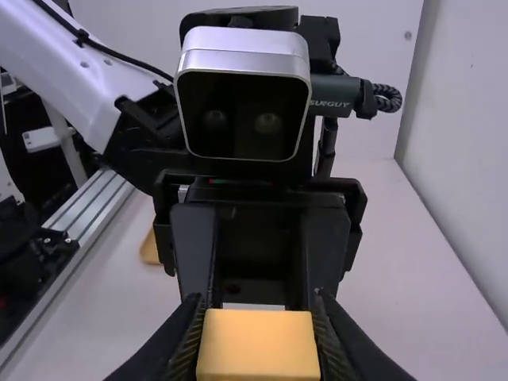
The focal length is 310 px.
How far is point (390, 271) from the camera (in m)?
0.524
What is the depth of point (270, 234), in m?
0.147
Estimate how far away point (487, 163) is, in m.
0.499
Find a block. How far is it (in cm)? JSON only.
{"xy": [259, 344], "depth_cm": 8.4}
